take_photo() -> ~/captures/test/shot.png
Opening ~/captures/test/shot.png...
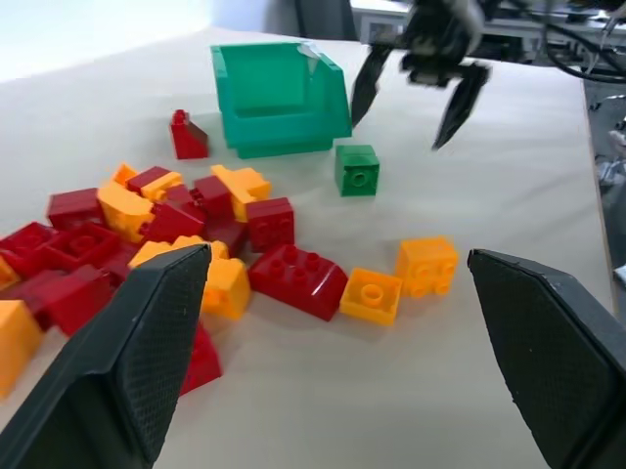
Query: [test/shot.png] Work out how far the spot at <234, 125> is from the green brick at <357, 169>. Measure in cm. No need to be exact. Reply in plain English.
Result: Straight line: 12 cm.
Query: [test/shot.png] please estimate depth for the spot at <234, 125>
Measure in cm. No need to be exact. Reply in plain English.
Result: It's 35 cm away.
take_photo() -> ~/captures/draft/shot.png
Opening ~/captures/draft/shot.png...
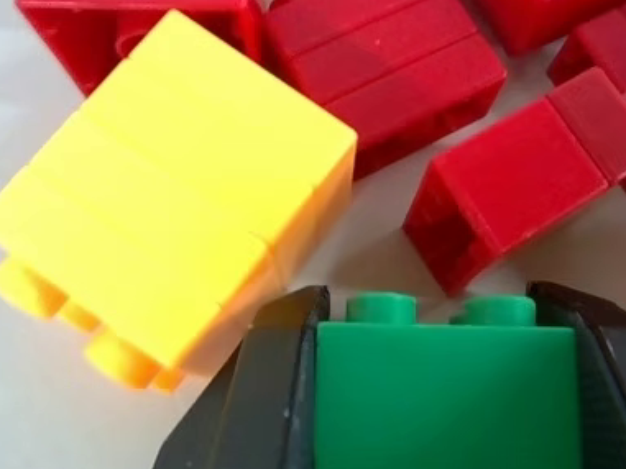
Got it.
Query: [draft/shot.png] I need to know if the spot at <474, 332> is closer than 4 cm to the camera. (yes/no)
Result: No
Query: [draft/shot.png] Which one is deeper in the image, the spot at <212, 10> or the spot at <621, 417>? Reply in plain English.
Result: It's the spot at <212, 10>.
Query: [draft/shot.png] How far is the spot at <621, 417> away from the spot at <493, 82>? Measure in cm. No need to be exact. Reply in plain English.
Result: Looks like 6 cm.
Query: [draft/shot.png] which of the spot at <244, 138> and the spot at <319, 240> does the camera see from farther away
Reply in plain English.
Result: I'd go with the spot at <319, 240>.
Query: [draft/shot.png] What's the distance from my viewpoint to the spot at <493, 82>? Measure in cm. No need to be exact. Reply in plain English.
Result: 11 cm or so.
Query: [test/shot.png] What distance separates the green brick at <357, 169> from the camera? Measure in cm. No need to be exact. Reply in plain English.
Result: Somewhere near 31 cm.
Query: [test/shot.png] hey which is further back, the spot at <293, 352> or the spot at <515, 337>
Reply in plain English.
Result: The spot at <293, 352> is more distant.
